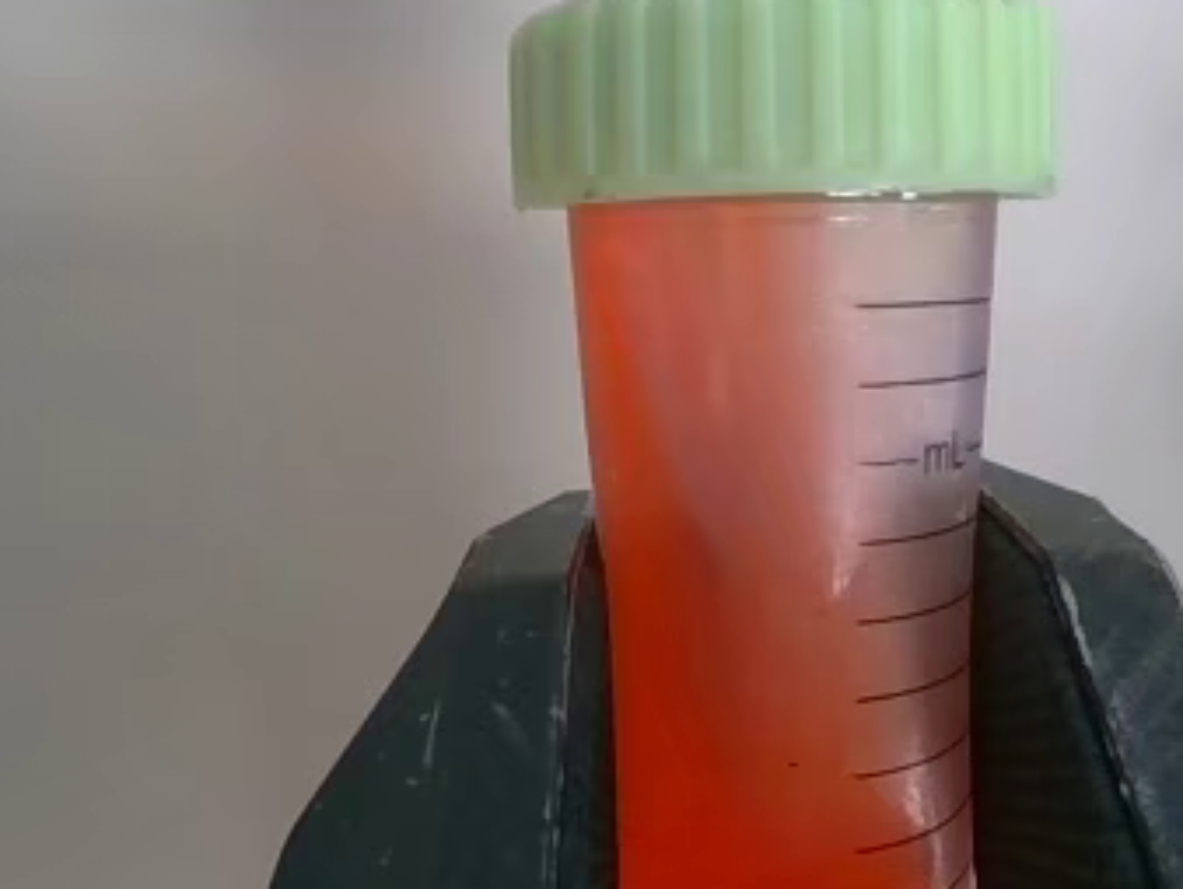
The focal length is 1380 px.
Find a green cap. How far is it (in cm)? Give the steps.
Location: (834, 82)
Edge pixels: (511, 91), (1046, 79)
Size in pixels = √((1046 - 511)² + (91 - 79)²) = 535 px
Real size ≈ 3.1 cm
Distance from the camera = focal length × real size / size in pixels = 1380 × 3.1 / 535 = 8.0 cm
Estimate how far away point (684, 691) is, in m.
0.08
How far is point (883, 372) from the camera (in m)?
0.08
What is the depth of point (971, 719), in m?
0.09
